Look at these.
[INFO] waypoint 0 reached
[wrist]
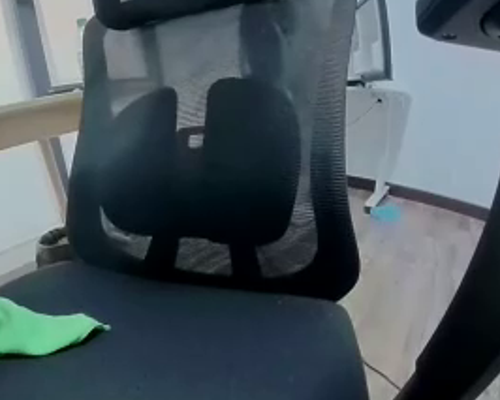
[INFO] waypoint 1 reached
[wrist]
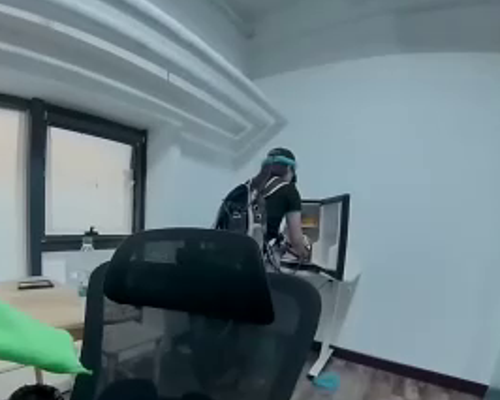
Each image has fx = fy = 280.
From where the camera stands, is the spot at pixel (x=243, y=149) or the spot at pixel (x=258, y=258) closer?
spot at pixel (x=258, y=258)
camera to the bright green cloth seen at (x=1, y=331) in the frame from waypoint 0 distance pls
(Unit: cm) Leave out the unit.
17.4
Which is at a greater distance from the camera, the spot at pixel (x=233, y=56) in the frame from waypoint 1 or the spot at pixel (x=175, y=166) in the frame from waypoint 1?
spot at pixel (x=233, y=56) in the frame from waypoint 1
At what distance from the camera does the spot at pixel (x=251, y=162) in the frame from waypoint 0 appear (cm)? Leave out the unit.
40.1
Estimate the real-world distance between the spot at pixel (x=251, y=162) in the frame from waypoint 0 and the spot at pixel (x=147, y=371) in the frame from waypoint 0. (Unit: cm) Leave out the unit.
29.2
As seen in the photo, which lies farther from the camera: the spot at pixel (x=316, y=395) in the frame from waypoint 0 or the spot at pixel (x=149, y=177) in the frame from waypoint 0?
spot at pixel (x=149, y=177) in the frame from waypoint 0
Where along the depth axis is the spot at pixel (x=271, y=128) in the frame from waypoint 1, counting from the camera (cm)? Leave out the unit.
291.3
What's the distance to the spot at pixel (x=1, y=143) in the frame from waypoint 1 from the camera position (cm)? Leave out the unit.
124.5
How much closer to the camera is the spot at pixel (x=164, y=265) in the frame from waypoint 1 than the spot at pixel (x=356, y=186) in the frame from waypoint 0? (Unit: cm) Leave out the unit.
203.8
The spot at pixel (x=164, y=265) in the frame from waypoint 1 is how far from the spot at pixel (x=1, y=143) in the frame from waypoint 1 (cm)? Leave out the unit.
148.2
